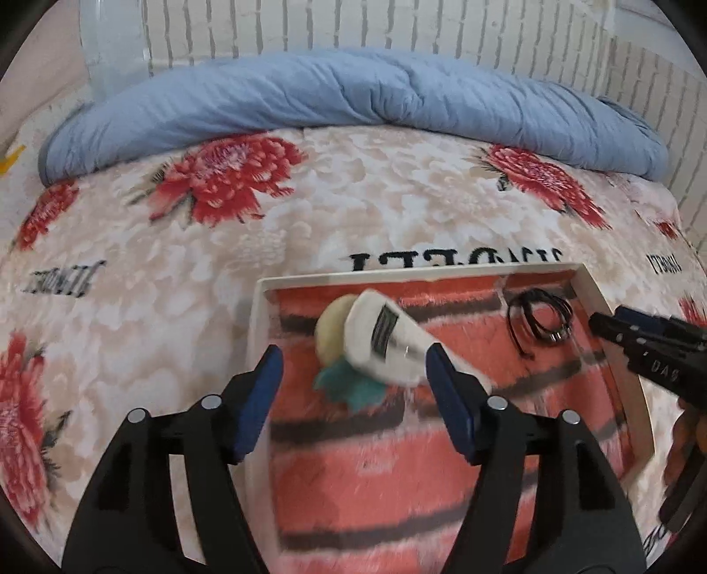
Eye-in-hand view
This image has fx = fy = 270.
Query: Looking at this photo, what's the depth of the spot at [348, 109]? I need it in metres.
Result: 0.432 metres.
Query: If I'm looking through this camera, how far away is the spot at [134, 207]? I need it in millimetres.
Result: It's about 309 millimetres away.
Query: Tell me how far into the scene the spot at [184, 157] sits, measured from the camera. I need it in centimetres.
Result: About 39.8 centimetres from the camera.
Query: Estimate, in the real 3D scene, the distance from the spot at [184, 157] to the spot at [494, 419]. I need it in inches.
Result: Looks like 21.9 inches.
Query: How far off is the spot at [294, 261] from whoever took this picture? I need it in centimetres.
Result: About 24.8 centimetres from the camera.
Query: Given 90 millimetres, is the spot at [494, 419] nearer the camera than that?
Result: Yes.
